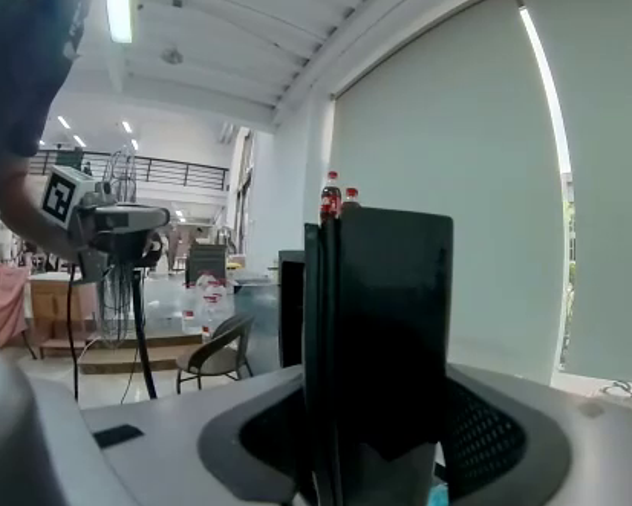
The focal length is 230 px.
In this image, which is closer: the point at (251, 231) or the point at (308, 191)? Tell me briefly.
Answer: That's the point at (308, 191).
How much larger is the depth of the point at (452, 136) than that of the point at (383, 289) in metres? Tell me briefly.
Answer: Something like 0.88 metres.
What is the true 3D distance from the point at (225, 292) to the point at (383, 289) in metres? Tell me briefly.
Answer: approx 2.60 metres
